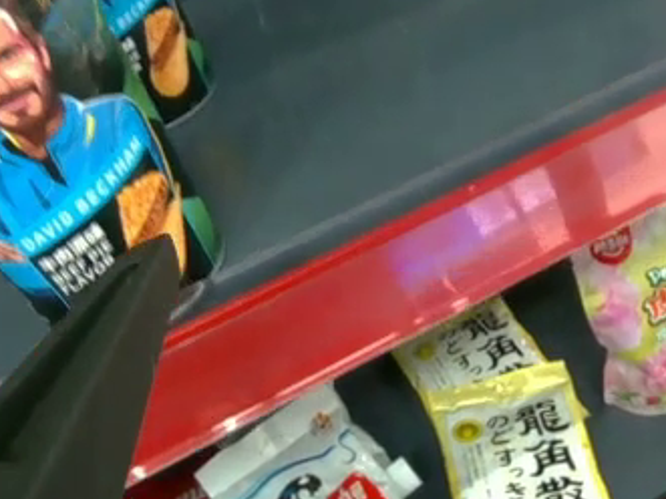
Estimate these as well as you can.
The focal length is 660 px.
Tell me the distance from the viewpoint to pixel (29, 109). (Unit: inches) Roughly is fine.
Roughly 7 inches from the viewpoint.

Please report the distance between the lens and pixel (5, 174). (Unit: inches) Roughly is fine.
Roughly 7 inches from the viewpoint.

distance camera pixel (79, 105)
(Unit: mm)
Somewhere near 179 millimetres.

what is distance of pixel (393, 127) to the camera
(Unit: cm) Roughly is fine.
It's 26 centimetres away.

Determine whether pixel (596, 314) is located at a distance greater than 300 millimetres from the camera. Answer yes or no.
yes

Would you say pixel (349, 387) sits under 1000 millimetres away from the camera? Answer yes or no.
yes

